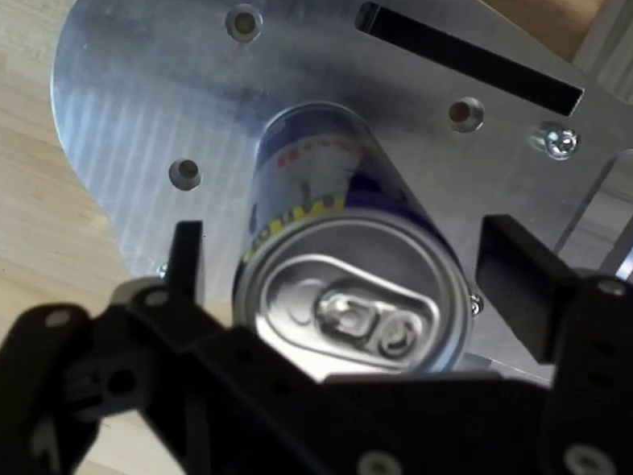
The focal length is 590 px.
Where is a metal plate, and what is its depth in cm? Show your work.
Pixel: (171, 91)
Edge pixels: (53, 104), (597, 87)
Apparent size = √((597 − 53)² + (104 − 87)²) = 544 px
True size ≈ 22.9 cm
Distance from the camera = focal length × true size / apparent size = 590 × 22.9 / 544 = 24.8 cm
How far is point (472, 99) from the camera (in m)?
0.246
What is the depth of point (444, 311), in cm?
13.5
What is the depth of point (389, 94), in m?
0.248
